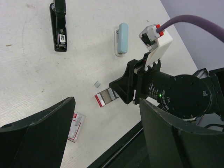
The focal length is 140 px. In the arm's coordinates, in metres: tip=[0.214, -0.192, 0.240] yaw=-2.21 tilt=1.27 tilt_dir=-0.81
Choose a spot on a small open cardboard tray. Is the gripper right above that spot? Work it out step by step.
Small open cardboard tray: at (105, 98)
Going straight down, the gripper lands at: (65, 119)
Error right in the picture ≈ 0.105 m
Error up in the picture ≈ 0.067 m
Picture right, in the arm's axes = (cos(yaw), sin(yaw)) = (cos(-2.21), sin(-2.21)) = (-0.597, -0.803)
Picture up, in the arm's axes = (-sin(yaw), cos(yaw)) = (0.803, -0.597)
Move = error right × picture right + error up × picture up = 0.105 × (-0.597, -0.803) + 0.067 × (0.803, -0.597) = (-0.009, -0.124) m
Target = tip + move = (0.214, -0.192) + (-0.009, -0.124) = (0.205, -0.316) m
Distance to move = √((-0.009)² + (-0.124)²) = 0.124 m
Lined up (within 0.02 m)? 0.124 ≥ 0.02, so no
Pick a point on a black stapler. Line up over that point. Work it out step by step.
Black stapler: at (59, 26)
Going straight down, the gripper lands at: (65, 119)
Error right in the picture ≈ -0.051 m
Error up in the picture ≈ 0.221 m
Picture right, in the arm's axes = (cos(yaw), sin(yaw)) = (cos(-2.21), sin(-2.21)) = (-0.597, -0.803)
Picture up, in the arm's axes = (-sin(yaw), cos(yaw)) = (0.803, -0.597)
Move = error right × picture right + error up × picture up = -0.051 × (-0.597, -0.803) + 0.221 × (0.803, -0.597) = (0.208, -0.091) m
Target = tip + move = (0.214, -0.192) + (0.208, -0.091) = (0.422, -0.283) m
Distance to move = √(0.208² + (-0.091)²) = 0.227 m
Lined up already (within 0.02 m)? 0.227 ≥ 0.02, so no
